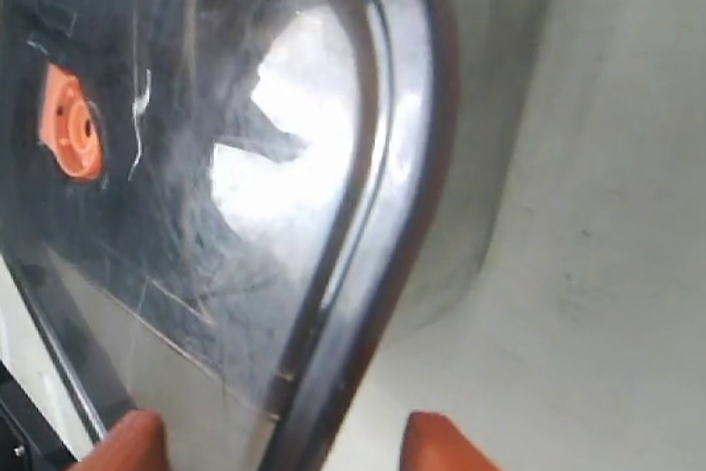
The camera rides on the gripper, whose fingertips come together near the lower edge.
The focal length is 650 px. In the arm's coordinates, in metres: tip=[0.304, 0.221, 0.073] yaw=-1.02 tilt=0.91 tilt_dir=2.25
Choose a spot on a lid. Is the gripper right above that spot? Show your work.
Lid: pixel (209, 161)
Going straight down, the gripper lands at: (552, 323)
Offset right in the picture ≈ -0.052 m
Offset up in the picture ≈ 0.041 m
Picture right, in the arm's axes = (cos(yaw), sin(yaw)) = (cos(-1.02), sin(-1.02)) = (0.523, -0.852)
Picture up, in the arm's axes = (-sin(yaw), cos(yaw)) = (0.852, 0.523)
Move = offset right * picture right + offset up * picture up = -0.052 * (0.523, -0.852) + 0.041 * (0.852, 0.523) = (0.008, 0.066) m
Target = tip + move = (0.304, 0.221) + (0.008, 0.066) = (0.312, 0.287) m
Length of the move = sqrt(0.008^2 + 0.066^2) = 0.066 m
Lined up (within 0.02 m)? 0.066 >= 0.02, so no
